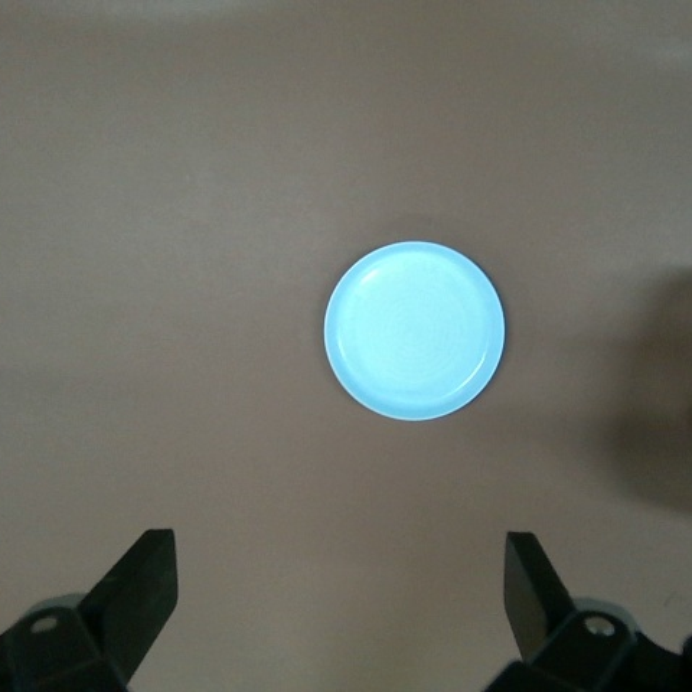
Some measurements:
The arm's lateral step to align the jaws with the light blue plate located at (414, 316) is 5.1cm right.
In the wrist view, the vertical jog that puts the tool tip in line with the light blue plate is 6.2cm up.
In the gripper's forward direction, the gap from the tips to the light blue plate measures 42.8cm.
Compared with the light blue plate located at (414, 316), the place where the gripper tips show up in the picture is lower.
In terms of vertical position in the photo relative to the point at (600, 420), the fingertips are further down.
